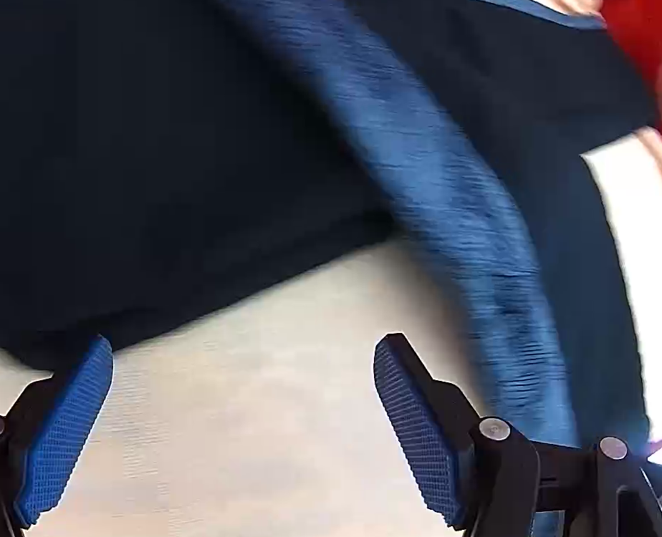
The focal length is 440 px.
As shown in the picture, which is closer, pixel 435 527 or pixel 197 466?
pixel 197 466

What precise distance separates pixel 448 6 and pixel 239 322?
0.242 m

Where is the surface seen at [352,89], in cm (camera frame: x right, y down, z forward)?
(1.1, -7.5, 17.7)

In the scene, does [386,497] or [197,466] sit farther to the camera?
[386,497]

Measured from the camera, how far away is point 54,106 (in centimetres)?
14.5

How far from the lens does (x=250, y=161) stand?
0.584ft

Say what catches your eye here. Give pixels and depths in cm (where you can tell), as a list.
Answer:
- lighter blue ribbed band [439,164]
- cream sheet [238,486]: 17.1 cm

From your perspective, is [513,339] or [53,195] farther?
[513,339]

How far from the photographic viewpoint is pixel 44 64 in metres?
0.145

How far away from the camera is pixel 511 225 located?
204mm

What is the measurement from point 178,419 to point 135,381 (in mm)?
23

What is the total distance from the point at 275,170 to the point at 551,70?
0.257 meters

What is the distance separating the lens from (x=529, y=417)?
216 millimetres

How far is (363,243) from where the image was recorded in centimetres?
20.1

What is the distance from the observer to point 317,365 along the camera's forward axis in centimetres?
18.7

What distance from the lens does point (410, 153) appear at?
0.187m

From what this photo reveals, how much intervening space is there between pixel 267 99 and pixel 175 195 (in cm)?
6.2

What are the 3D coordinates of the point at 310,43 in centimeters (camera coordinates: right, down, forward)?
(-0.6, -9.5, 17.1)
